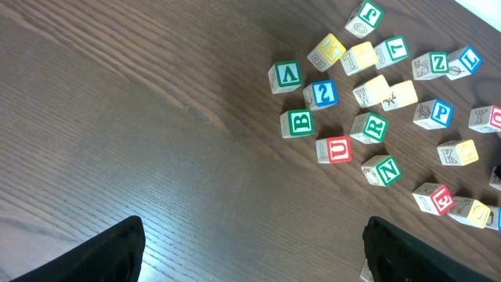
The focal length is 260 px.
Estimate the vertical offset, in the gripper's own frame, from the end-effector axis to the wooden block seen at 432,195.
Down 134 millimeters
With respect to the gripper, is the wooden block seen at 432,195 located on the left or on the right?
Right
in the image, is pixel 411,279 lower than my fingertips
Yes
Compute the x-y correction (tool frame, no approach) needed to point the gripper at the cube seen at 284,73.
Right 38 millimeters / up 12 millimeters
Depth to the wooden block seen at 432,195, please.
325 millimeters
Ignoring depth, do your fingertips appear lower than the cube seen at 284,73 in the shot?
Yes
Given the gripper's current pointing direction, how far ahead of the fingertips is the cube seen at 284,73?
233 millimeters
